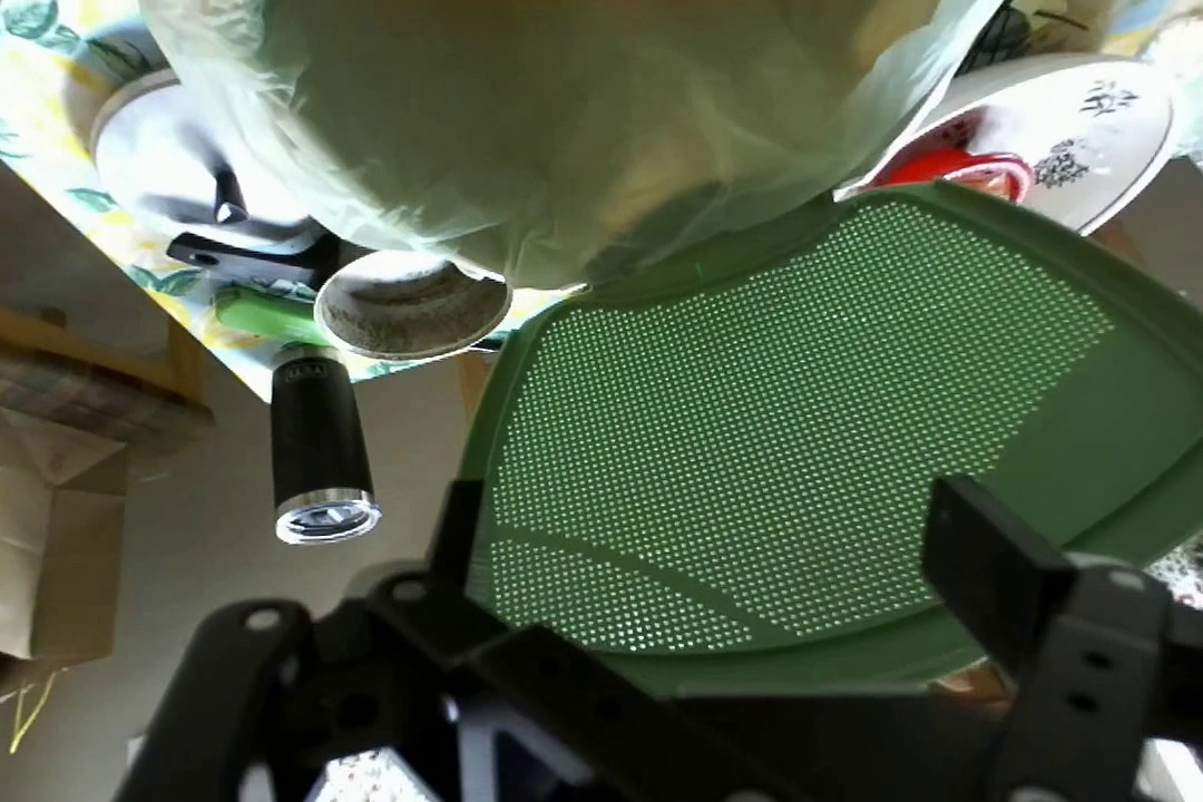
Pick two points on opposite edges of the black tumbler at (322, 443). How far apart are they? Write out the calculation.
Actual size ≈ 7.9 cm
Edge pixels: (272, 447), (363, 441)
Size in pixels = √((363 - 272)² + (447 - 441)²) = 91 px
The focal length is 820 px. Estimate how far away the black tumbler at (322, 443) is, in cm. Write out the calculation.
Depth = focal length · actual size / size in pixels = 820 · 7.9 / 91 = 71.2 cm
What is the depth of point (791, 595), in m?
0.27
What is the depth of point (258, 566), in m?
1.56
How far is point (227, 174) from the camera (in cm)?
52.9
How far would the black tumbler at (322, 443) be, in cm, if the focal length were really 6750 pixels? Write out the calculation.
Depth = focal length · actual size / size in pixels = 6750 · 7.9 / 91 = 586.0 cm
